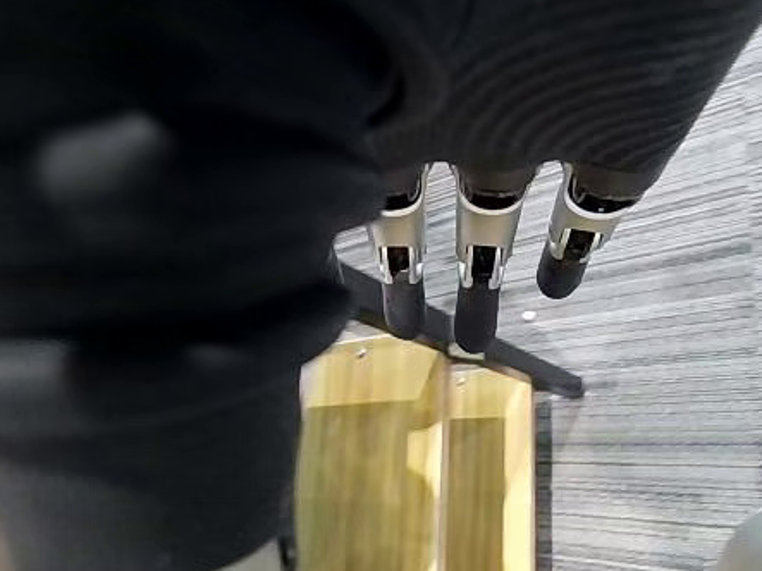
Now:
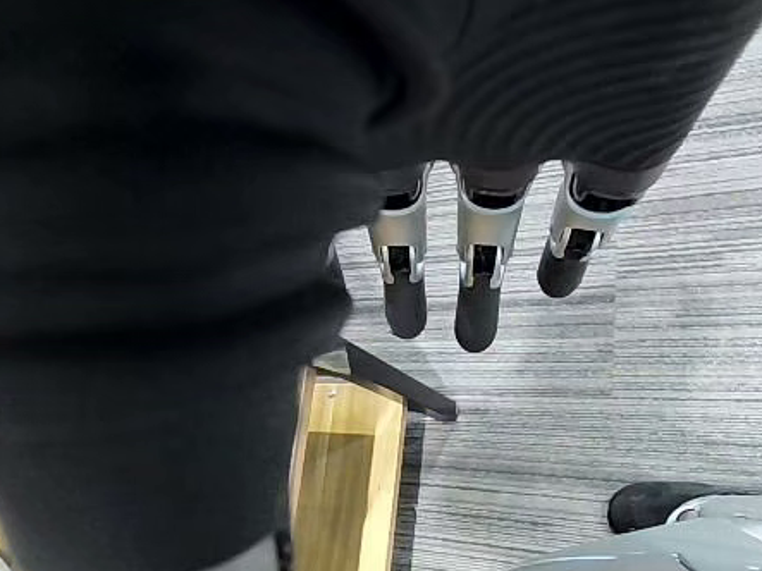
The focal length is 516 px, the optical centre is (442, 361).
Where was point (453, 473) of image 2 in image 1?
[585, 449]
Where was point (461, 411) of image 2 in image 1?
[588, 387]
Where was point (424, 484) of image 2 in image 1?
[556, 462]
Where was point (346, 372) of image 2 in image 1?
[480, 358]
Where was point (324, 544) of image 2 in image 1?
[468, 523]
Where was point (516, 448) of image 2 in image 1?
[653, 418]
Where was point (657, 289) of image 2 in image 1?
out of view
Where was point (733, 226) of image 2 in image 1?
out of view
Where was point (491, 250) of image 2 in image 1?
on the gripper
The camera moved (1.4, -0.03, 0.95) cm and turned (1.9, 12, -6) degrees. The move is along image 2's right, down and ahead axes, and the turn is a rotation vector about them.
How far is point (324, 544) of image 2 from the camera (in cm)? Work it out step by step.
In image 1: (468, 523)
Lens distortion: small
Corrected for the turn = (468, 523) rotated by (-1.9, -12, 6) degrees = (340, 541)
Disparity in x = 340 - 324 = 16 px
Pixels from centre = 340 - 442 = -102 px
Depth = (focal length · move right - pixels from centre · move ahead) / disparity = (516 · 1.4 - (-102) · 0.95) / 16 = (722.4 - (-96.9)) / 16 = 819.3 / 16 = 51.2 cm
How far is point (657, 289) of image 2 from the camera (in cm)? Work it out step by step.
In image 1: out of view, so can't triangulate
Estimated depth ≈ 54.4 cm
